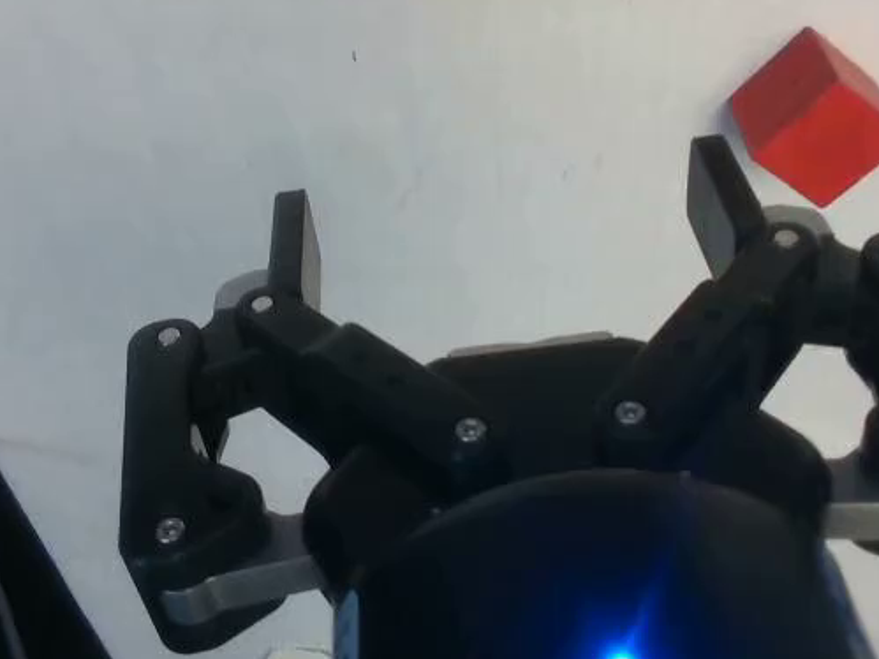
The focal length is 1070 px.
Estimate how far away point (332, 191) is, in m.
0.552
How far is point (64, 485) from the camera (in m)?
0.728
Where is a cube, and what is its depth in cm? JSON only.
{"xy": [819, 115], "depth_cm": 45.9}
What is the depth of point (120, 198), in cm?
55.9
